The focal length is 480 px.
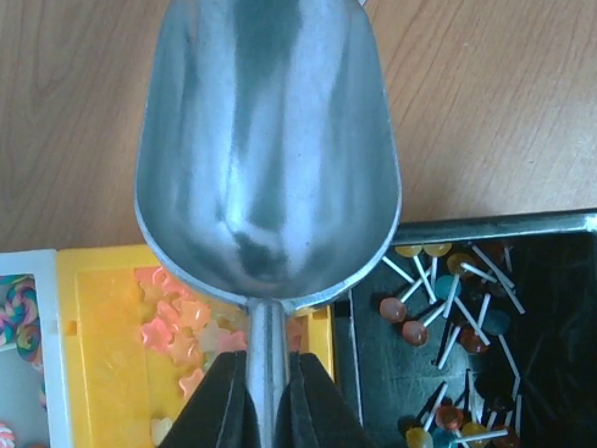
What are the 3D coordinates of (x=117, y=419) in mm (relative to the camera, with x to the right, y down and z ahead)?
(-93, 101, 242)

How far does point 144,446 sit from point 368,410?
0.132 metres

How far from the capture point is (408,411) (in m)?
0.289

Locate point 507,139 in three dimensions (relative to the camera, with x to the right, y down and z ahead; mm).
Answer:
(119, -48, 279)

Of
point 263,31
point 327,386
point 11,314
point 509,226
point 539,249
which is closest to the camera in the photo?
point 327,386

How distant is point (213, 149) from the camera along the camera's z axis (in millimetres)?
110

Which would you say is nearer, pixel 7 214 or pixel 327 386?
pixel 327 386

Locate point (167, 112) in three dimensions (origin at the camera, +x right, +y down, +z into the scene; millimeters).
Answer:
(-31, -26, 111)

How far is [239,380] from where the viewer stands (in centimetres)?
8.0

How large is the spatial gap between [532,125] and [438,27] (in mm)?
77

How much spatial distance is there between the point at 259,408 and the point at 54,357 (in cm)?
17.3

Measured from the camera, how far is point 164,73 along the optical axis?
11.4 cm

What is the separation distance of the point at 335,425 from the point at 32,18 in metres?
0.307

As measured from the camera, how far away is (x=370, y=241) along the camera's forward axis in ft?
0.342

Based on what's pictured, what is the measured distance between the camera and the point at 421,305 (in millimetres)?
284

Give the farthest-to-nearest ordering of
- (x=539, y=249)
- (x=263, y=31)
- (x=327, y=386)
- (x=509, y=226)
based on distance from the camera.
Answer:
(x=539, y=249) > (x=509, y=226) > (x=263, y=31) > (x=327, y=386)

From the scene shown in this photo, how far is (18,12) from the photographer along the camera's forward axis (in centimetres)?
27.3

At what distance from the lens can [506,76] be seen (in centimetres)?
27.6

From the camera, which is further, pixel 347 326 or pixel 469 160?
pixel 469 160

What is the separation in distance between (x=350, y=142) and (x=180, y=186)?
41mm

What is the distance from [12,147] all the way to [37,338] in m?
0.118

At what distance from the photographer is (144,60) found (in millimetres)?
276

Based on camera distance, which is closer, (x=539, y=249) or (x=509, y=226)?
(x=509, y=226)
